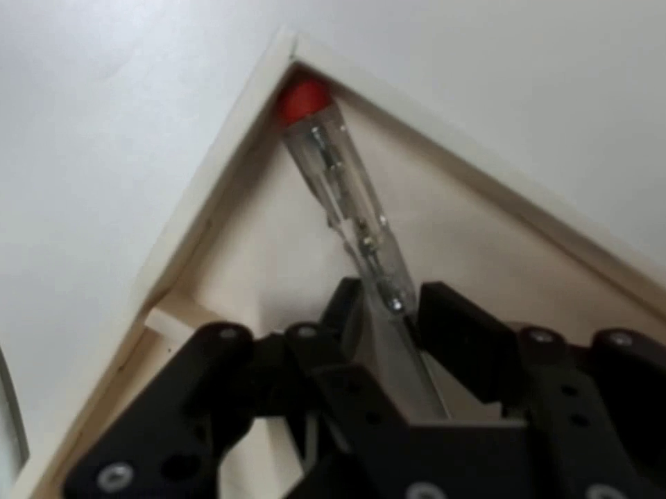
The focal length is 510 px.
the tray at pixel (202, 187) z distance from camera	15.6 cm
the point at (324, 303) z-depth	17.0 cm
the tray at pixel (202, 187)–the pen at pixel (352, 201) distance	4.7 cm
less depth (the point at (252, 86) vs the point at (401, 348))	The point at (401, 348)
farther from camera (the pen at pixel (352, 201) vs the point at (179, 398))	The pen at pixel (352, 201)
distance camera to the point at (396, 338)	12.6 cm
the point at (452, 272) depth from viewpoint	17.3 cm
